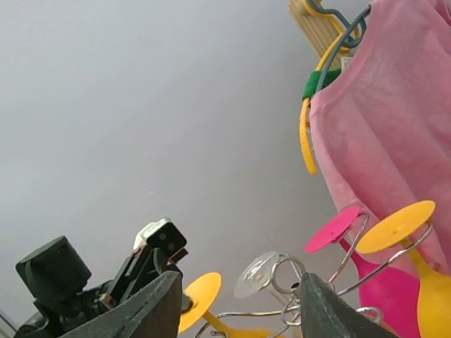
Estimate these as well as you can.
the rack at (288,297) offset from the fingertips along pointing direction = 14cm.
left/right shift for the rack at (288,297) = 4cm right.
